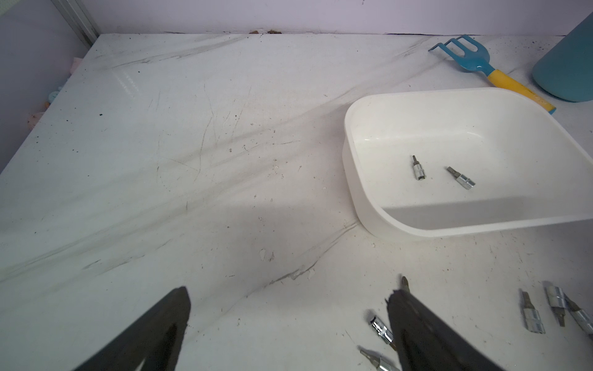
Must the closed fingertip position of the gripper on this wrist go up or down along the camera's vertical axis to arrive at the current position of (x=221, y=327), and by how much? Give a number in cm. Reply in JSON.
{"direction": "down", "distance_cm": 7.8}

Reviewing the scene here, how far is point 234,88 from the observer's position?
1.161 ft

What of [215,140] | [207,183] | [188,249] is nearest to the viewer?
[188,249]

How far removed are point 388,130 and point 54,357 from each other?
422mm

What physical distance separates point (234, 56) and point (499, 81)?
0.464 m

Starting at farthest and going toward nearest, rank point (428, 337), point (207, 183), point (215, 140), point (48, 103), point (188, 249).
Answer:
point (48, 103), point (215, 140), point (207, 183), point (188, 249), point (428, 337)

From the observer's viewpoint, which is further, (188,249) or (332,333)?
(188,249)

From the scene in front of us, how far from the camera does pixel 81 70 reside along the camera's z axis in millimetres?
373

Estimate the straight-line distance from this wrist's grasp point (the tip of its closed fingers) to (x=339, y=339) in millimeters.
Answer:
138

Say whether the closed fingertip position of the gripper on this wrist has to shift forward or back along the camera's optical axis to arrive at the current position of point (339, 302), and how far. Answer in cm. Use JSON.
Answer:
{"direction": "forward", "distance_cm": 11.2}

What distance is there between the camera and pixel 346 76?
0.373 metres

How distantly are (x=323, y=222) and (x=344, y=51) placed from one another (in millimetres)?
334

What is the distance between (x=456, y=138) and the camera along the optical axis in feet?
1.000

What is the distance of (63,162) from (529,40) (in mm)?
863

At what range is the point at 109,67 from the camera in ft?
1.237

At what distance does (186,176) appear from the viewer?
0.273 meters

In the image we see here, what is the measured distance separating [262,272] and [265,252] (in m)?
0.019

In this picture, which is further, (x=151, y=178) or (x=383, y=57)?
(x=383, y=57)

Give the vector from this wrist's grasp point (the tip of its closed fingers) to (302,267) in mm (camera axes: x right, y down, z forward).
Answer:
(11, 35, 127)

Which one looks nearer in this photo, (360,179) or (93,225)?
(360,179)

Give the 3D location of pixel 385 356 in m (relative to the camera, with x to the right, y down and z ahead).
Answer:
(0.085, 0.147, 0.188)

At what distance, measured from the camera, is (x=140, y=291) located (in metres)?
0.210

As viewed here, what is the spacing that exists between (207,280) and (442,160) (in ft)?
1.074

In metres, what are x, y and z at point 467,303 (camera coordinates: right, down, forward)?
(0.176, 0.113, 0.209)

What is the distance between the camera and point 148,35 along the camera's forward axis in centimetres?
42.5

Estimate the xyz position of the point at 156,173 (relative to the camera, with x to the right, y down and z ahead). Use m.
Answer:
(-0.178, -0.011, 0.275)

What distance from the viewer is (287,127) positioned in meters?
0.314
